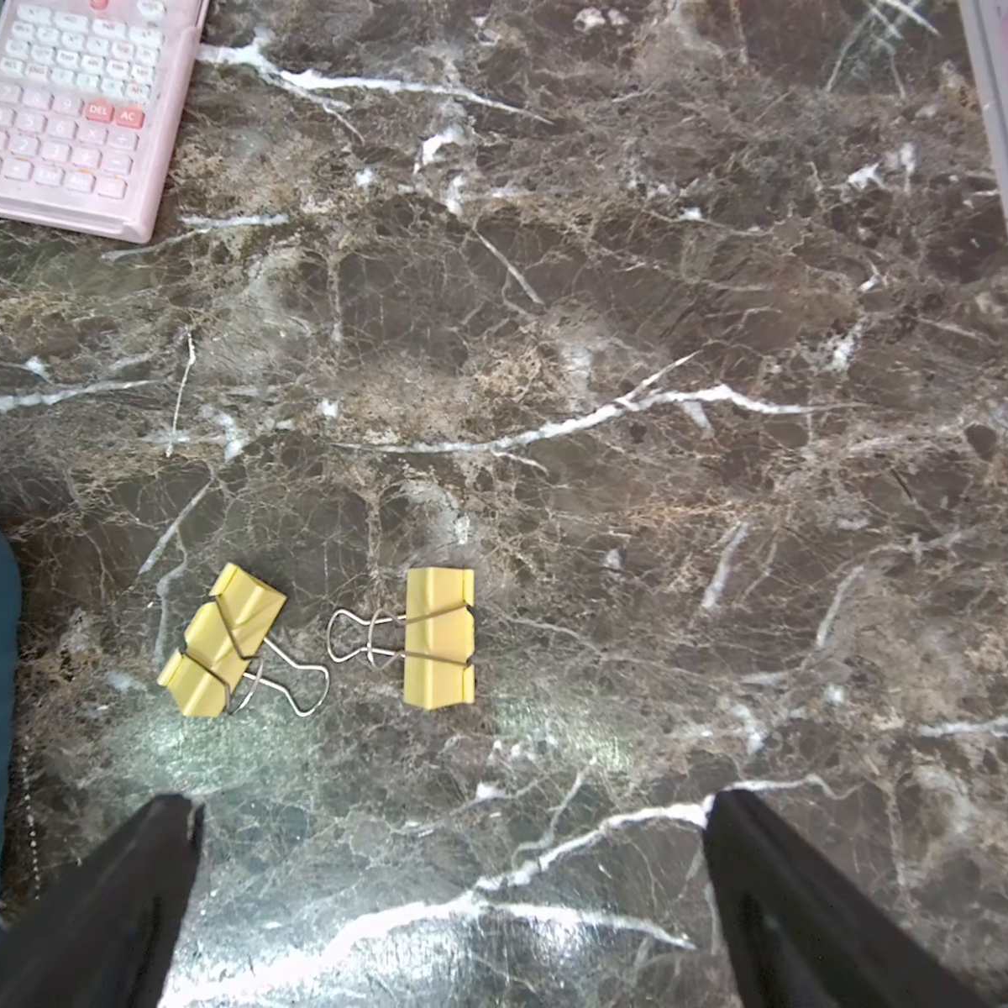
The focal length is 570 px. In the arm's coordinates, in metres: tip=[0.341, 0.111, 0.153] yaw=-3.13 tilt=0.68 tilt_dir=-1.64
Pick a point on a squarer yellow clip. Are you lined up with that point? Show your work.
Squarer yellow clip: pixel (439, 637)
Spot straight below the gripper: (426, 716)
Gap right in the image: about 0.004 m
Gap up in the image: about 0.029 m
Image right, in the arm's axes = (cos(yaw), sin(yaw)) = (cos(-3.13), sin(-3.13)) = (-1.000, -0.012)
Image up, in the arm's axes = (-sin(yaw), cos(yaw)) = (0.012, -1.000)
Move = gap right * image right + gap up * image up = 0.004 * (-1.000, -0.012) + 0.029 * (0.012, -1.000) = (-0.004, -0.029) m
Target = tip + move = (0.341, 0.111) + (-0.004, -0.029) = (0.337, 0.082) m
Distance to move = sqrt((-0.004)^2 + (-0.029)^2) = 0.029 m
Lined up (within 0.02 m)? 0.029 >= 0.02, so no
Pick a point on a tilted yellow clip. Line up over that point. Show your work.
Tilted yellow clip: pixel (222, 642)
Spot straight below the gripper: (426, 716)
Gap right in the image: about -0.078 m
Gap up in the image: about 0.027 m
Image right, in the arm's axes = (cos(yaw), sin(yaw)) = (cos(-3.13), sin(-3.13)) = (-1.000, -0.012)
Image up, in the arm's axes = (-sin(yaw), cos(yaw)) = (0.012, -1.000)
Move = gap right * image right + gap up * image up = -0.078 * (-1.000, -0.012) + 0.027 * (0.012, -1.000) = (0.078, -0.026) m
Target = tip + move = (0.341, 0.111) + (0.078, -0.026) = (0.419, 0.085) m
Distance to move = sqrt(0.078^2 + (-0.026)^2) = 0.082 m
Lined up already (within 0.02 m)? 0.082 >= 0.02, so no
